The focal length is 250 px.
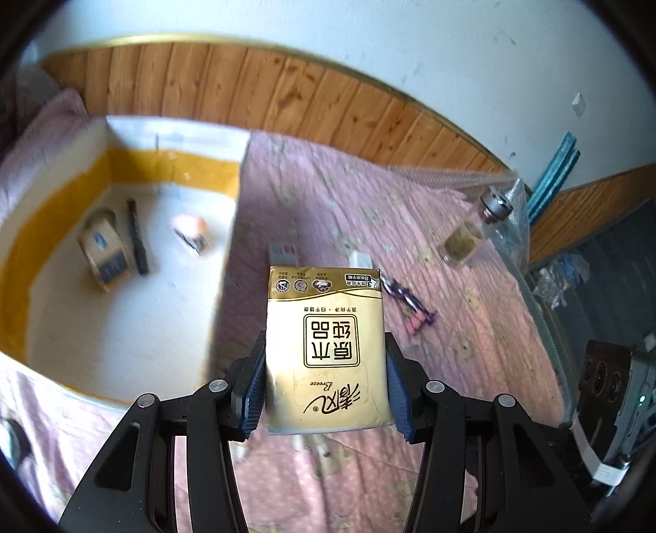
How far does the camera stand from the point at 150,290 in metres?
0.23

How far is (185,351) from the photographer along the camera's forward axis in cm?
20.8

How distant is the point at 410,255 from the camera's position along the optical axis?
0.45 meters

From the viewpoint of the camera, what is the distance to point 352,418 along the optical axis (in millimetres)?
89

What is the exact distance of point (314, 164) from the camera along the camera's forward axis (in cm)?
52.7

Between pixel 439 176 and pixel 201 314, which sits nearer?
pixel 201 314

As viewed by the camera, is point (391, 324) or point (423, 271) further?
point (423, 271)

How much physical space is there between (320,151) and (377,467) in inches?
24.74

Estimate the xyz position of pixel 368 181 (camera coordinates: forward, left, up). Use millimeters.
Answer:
(581, -107, 220)

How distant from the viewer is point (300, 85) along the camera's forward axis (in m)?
0.47

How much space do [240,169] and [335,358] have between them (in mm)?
196

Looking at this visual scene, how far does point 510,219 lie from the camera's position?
76.0 centimetres

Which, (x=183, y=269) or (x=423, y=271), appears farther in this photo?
(x=423, y=271)

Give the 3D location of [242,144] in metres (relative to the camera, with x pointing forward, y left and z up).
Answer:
(0.276, 0.102, 0.159)

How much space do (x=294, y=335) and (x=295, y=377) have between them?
0.056 ft

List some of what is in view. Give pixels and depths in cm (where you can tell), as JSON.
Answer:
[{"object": "gold tissue pack", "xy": [326, 353], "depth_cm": 9.9}, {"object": "small carton", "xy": [105, 254]}, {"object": "dark pen", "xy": [137, 238], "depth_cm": 24.2}, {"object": "box", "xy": [230, 212]}, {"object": "bed", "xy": [472, 349], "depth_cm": 35.9}]

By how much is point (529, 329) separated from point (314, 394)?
26.38 inches

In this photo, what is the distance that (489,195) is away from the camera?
15.14 inches
